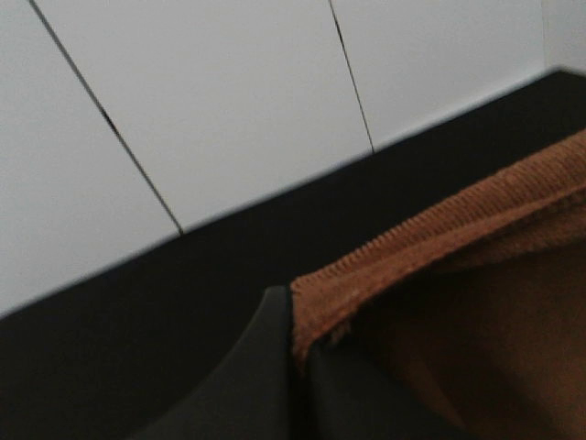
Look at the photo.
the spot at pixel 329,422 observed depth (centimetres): 6.3
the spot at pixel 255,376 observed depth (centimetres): 7.6
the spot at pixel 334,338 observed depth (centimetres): 8.9
